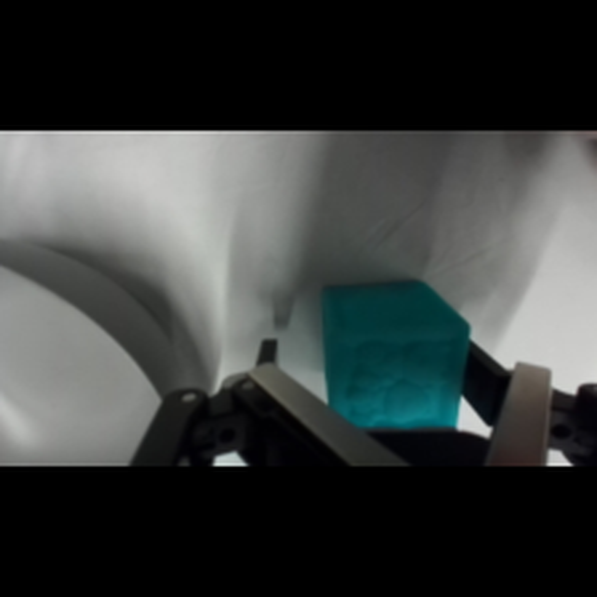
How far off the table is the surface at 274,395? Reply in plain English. It's 7.8 cm up.
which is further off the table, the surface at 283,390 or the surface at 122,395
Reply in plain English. It's the surface at 283,390.
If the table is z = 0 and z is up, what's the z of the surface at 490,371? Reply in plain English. It's 5.9 cm up.
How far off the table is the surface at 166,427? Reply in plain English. Its height is 9.0 cm.
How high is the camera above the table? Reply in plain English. The camera is at 15.9 cm.
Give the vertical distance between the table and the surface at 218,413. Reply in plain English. Its height is 7.8 cm.
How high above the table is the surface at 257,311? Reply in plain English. It's 0.0 cm up.
